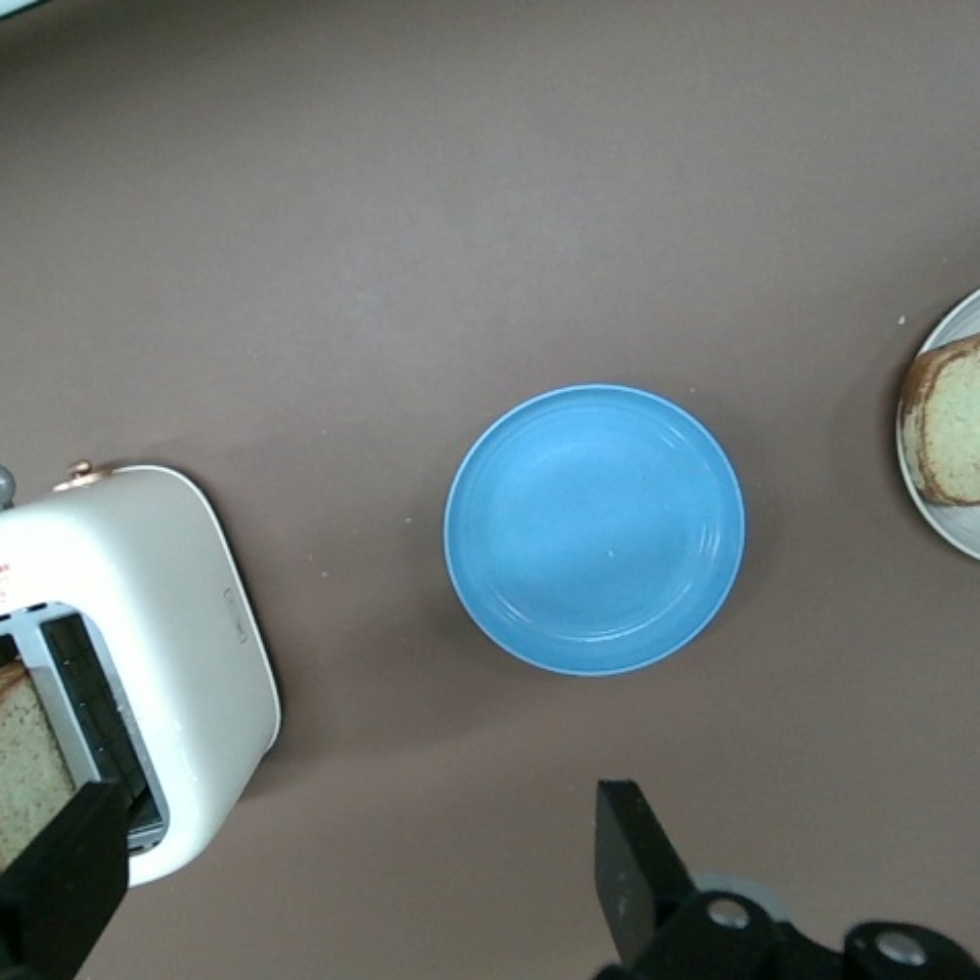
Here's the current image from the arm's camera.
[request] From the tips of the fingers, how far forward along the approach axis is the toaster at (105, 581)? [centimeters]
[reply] Approximately 25.5 centimeters
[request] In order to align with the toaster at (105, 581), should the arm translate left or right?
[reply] Left
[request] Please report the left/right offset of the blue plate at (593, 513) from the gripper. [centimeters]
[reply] 13.2 centimeters right
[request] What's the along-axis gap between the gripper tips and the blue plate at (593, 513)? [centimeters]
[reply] Approximately 38.5 centimeters
